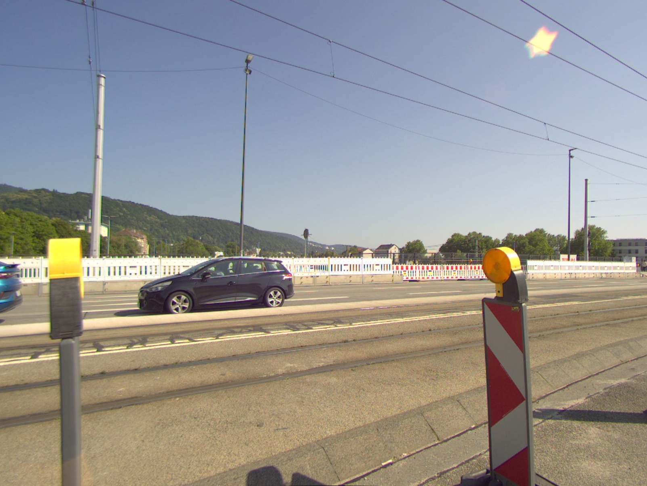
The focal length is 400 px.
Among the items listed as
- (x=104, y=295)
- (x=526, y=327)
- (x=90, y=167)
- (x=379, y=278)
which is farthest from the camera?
(x=379, y=278)

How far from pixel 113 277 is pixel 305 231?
1107cm

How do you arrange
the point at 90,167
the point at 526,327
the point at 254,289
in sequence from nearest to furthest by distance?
the point at 526,327 < the point at 254,289 < the point at 90,167

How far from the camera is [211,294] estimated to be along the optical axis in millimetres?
10499

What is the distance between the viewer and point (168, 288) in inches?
394

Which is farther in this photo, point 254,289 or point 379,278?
point 379,278

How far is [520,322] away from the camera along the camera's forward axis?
24.7 feet

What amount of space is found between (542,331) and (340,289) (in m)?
10.6

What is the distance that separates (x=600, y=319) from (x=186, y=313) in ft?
28.3

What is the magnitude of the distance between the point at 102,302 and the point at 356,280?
13.1m

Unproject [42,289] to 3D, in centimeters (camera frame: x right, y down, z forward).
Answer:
(-1099, 175, 1583)

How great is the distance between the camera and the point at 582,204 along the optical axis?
41.3 metres

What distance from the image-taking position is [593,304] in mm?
10388

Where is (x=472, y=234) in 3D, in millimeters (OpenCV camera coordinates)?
(25116, -1330, 66843)

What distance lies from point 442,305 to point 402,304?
3.37 feet

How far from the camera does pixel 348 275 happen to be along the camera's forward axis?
22.5m

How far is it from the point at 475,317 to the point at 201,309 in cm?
607

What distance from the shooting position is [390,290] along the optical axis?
16434 millimetres

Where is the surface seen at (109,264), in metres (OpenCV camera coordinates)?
(-9.04, 0.88, 17.05)

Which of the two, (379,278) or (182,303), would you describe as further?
(379,278)

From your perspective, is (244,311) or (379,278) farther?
(379,278)

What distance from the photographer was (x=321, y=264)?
71.7ft

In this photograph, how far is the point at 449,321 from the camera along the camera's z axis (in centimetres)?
764
